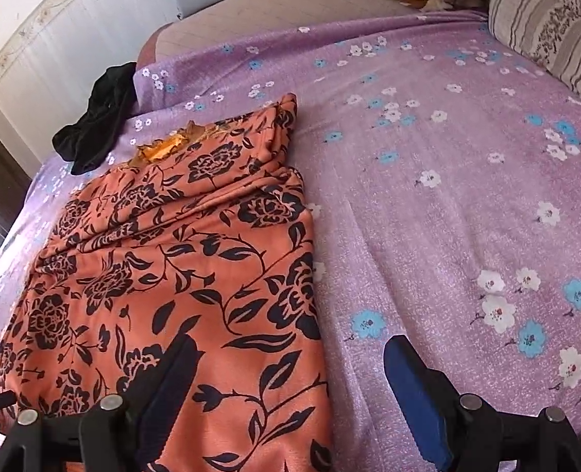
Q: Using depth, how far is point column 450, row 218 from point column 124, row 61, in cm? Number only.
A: 111.1
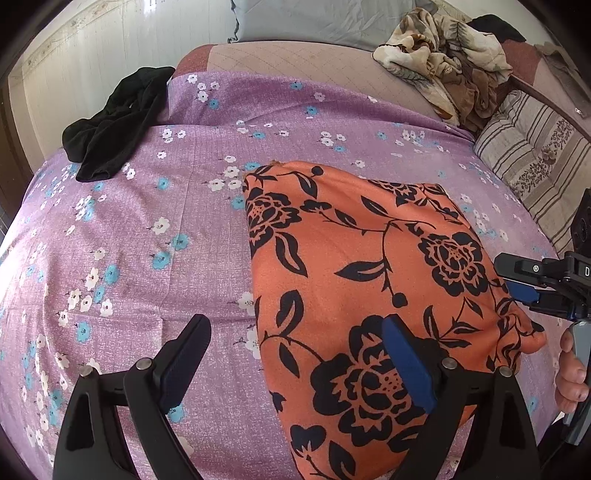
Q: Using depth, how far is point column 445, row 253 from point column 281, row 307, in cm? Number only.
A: 13.7
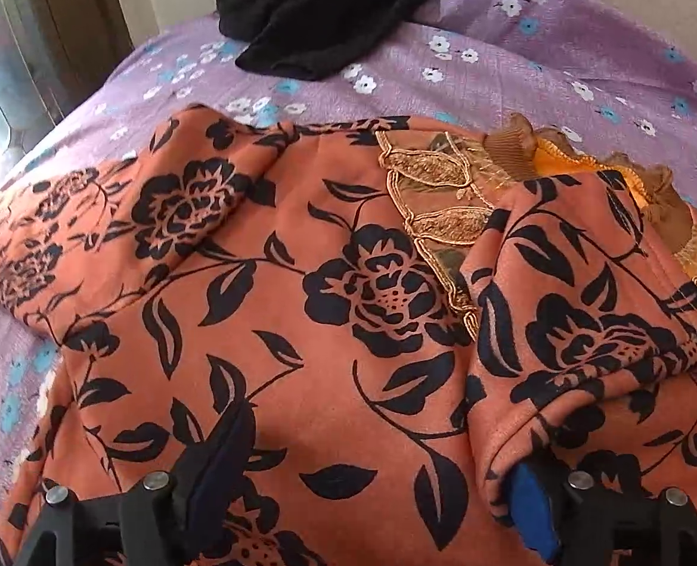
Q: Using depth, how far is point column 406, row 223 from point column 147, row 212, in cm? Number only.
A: 13.7
